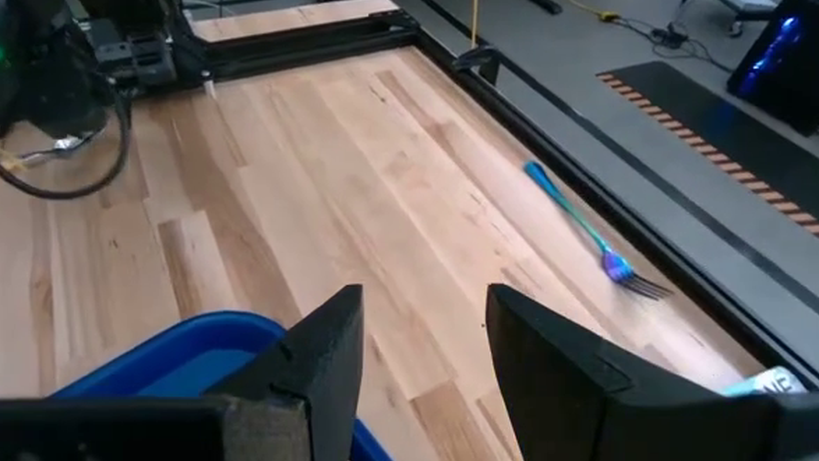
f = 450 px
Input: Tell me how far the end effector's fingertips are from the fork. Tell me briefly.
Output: approx 0.369 m
